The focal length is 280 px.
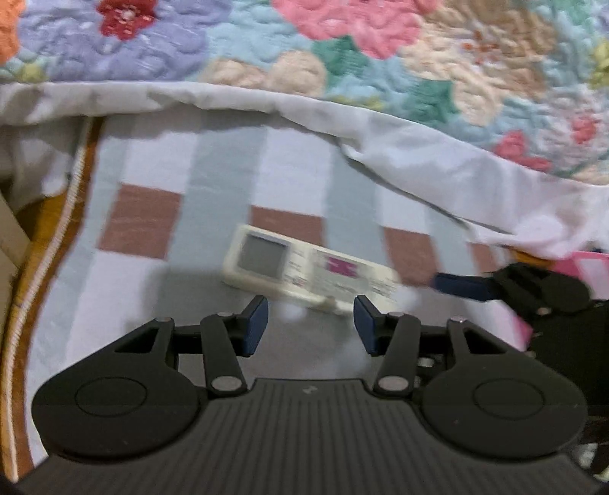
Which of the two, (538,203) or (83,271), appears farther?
(538,203)

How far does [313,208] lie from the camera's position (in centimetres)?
28.0

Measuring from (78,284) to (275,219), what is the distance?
0.182 metres

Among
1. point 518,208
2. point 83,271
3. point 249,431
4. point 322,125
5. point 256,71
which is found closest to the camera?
point 249,431

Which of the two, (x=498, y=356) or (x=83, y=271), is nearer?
(x=498, y=356)

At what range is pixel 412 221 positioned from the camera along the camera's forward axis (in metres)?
0.315

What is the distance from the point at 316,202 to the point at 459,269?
0.182 meters

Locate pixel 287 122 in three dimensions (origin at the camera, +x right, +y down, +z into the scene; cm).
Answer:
(-1.9, -11.5, 27.0)

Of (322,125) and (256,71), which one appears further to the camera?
(322,125)

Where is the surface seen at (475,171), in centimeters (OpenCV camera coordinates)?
(19.8, -7.7, 29.0)

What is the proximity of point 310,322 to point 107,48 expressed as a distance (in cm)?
26.5

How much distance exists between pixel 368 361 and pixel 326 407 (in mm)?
167

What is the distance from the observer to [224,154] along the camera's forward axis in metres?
0.261

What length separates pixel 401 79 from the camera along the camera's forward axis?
0.788ft

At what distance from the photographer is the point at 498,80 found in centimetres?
22.0

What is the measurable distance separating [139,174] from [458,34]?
0.344m

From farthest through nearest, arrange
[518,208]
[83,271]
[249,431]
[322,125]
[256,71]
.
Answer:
[518,208] → [322,125] → [256,71] → [83,271] → [249,431]

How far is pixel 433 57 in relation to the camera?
0.739 feet

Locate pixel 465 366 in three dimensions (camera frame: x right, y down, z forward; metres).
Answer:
(0.042, 0.034, 0.062)

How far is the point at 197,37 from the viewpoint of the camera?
174 millimetres

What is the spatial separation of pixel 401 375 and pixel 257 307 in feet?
0.229

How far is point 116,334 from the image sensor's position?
0.159 meters

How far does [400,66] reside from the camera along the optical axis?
23.3 centimetres
